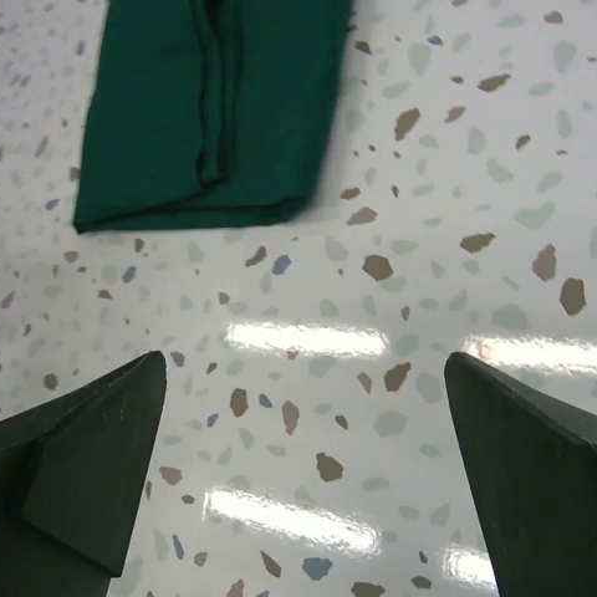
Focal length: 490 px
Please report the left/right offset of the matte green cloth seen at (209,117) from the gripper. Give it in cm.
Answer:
left: 7.6
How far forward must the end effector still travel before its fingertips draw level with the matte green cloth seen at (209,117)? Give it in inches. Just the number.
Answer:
10.5
